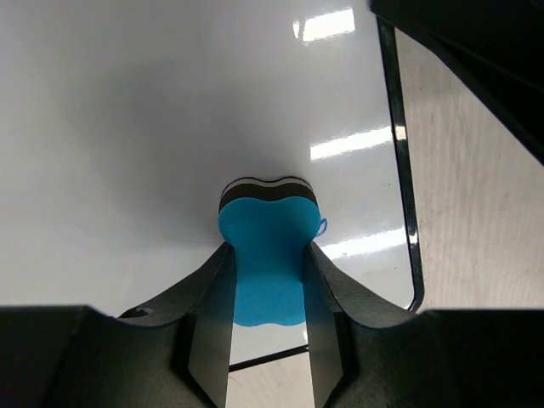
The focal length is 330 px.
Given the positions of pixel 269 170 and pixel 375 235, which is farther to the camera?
pixel 375 235

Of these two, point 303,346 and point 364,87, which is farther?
point 303,346

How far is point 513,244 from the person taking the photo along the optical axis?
0.177m

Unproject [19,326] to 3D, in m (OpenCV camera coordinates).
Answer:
(-0.026, 0.012, 0.034)

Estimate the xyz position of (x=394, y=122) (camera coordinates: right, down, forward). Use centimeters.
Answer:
(5.0, -3.6, 13.8)

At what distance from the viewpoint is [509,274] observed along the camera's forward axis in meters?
0.189

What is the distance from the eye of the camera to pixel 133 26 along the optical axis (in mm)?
114

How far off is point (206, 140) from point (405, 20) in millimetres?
82

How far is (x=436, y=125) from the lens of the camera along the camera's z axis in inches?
5.50

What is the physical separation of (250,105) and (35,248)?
124mm

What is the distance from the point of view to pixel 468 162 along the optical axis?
15.0cm

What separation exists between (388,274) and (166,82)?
145 millimetres

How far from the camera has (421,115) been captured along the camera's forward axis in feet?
0.449

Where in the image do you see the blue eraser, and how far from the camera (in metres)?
(268, 223), 0.134 metres

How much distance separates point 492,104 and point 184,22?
99mm

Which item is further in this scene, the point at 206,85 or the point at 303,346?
the point at 303,346

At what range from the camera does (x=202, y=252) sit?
166 mm

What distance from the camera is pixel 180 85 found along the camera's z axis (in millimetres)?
125
